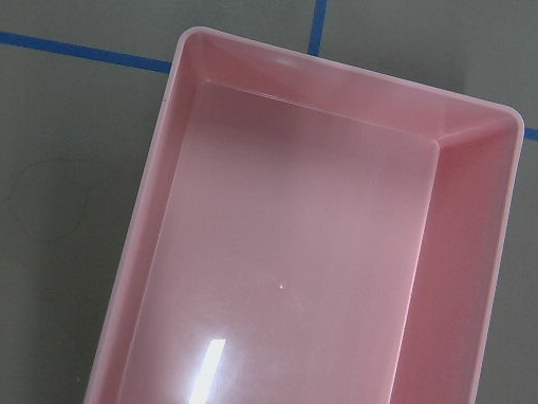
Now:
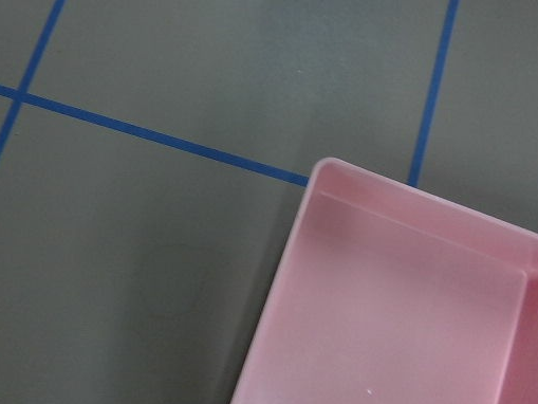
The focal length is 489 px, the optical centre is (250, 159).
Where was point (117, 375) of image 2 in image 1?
[5, 308]
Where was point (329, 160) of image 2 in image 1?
[196, 29]
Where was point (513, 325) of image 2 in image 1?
[428, 198]
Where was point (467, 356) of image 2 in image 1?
[383, 237]
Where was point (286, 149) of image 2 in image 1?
[168, 37]
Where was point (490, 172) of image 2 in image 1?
[396, 40]
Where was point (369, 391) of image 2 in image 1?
[282, 286]
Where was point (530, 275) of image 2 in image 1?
[442, 143]
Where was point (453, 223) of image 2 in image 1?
[351, 93]
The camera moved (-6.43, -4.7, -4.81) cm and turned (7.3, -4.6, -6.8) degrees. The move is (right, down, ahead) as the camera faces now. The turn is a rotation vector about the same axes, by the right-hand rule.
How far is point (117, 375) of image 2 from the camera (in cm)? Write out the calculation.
Match in image 1: (5, 308)
Lens distortion: small
Corrected for the turn = (5, 308) rotated by (-7.3, 4.6, 6.8) degrees = (23, 343)
Disparity in x = 23 - 117 = -94 px
Pixels from centre = 23 - 250 = -227 px
Depth = (focal length * move right - pixels from centre * move ahead) / disparity = (489 * (-6.43) - (-227) * (-4.81)) / (-94) = (-3144.27 - 1091.87) / (-94) = -4236.14 / (-94) = 45.1 cm
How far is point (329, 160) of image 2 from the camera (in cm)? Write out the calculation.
Match in image 1: (196, 29)
Lens distortion: small
Corrected for the turn = (196, 29) rotated by (-7.3, 4.6, 6.8) degrees = (248, 91)
Disparity in x = 248 - 329 = -81 px
Pixels from centre = 248 - 250 = -2 px
Depth = (focal length * move right - pixels from centre * move ahead) / disparity = (489 * (-6.43) - (-2) * (-4.81)) / (-81) = (-3144.27 - 9.62) / (-81) = -3153.89 / (-81) = 38.9 cm
